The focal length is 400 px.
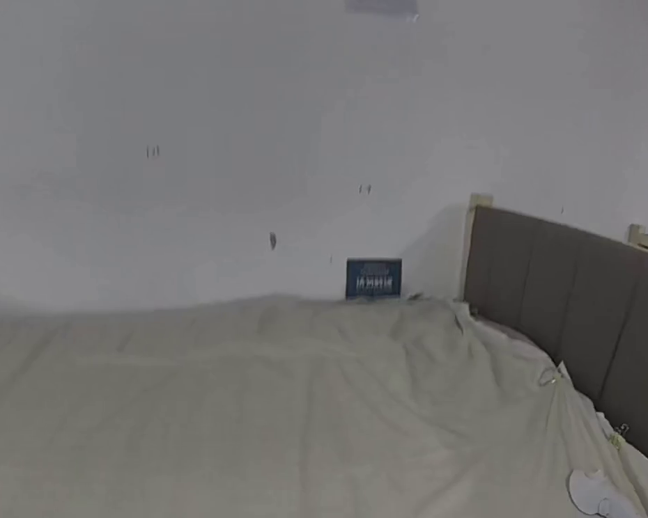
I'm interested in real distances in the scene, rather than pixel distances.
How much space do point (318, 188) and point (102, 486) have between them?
0.97 m

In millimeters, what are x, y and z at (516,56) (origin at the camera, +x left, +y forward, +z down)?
(-656, 1178, -724)

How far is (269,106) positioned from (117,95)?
0.45 m

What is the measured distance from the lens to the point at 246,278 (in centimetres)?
119.5

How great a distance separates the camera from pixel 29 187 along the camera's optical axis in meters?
1.03

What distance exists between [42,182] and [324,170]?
2.867 ft

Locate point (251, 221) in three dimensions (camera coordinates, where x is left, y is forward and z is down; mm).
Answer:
(212, 1166, -116)

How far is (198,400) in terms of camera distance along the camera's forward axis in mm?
606

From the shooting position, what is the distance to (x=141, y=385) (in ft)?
2.10

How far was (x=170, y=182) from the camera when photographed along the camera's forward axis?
43.59 inches

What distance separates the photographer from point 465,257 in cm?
123.2

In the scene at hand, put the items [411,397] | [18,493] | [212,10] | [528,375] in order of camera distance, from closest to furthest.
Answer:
[18,493], [411,397], [528,375], [212,10]

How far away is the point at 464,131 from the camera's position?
3.954 feet

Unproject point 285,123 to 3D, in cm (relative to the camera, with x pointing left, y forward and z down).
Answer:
(10.3, 112.7, -39.9)

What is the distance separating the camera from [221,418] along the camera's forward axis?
1.833 feet

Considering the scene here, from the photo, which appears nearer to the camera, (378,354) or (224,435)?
(224,435)

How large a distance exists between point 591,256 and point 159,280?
1126mm

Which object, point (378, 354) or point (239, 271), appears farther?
point (239, 271)

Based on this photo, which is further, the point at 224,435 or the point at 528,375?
the point at 528,375

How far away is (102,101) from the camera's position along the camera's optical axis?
102.4cm

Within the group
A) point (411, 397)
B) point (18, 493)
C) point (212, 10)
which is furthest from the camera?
point (212, 10)

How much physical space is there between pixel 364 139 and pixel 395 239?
0.32 metres

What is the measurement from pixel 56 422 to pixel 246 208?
0.80 m
